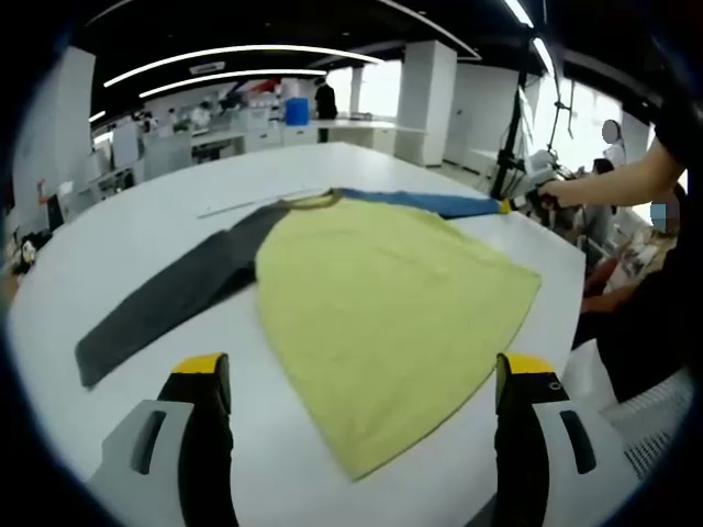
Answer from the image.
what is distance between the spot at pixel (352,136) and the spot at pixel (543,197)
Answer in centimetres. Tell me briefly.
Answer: Around 313.9 cm, point to point.
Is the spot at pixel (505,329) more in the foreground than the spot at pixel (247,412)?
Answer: no
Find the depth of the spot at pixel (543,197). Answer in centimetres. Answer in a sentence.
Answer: I'd estimate 38.8 cm.
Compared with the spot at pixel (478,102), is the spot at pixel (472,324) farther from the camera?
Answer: no
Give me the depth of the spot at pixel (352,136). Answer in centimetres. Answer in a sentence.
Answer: It's about 302.1 cm away.
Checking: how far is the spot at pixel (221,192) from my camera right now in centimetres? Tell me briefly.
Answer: Roughly 48.7 cm from the viewpoint.
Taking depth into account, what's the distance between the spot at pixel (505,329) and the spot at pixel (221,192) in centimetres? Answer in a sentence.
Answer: I get 62.7 cm.
